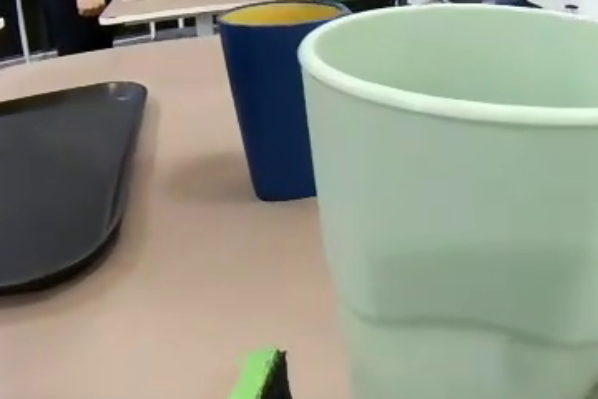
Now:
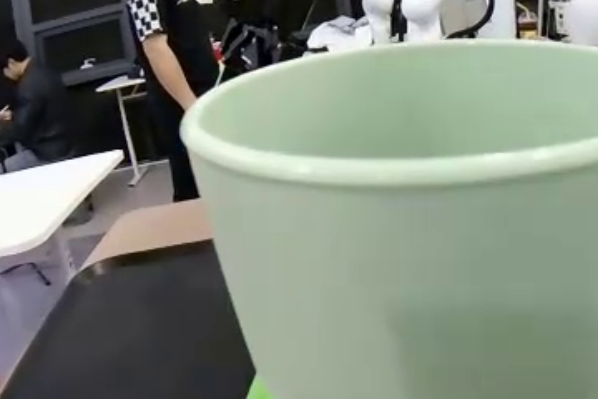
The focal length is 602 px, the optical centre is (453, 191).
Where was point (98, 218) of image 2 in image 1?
out of view
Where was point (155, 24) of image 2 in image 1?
out of view
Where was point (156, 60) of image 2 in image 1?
out of view
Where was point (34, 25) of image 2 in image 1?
out of view
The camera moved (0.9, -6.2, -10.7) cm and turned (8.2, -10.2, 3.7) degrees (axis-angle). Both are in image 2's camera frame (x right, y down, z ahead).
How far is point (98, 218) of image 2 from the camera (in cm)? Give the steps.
Match in image 1: out of view, so can't triangulate
Estimated depth ≈ 364.2 cm
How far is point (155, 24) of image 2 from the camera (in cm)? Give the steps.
Match in image 1: out of view, so can't triangulate
Estimated depth ≈ 185.5 cm
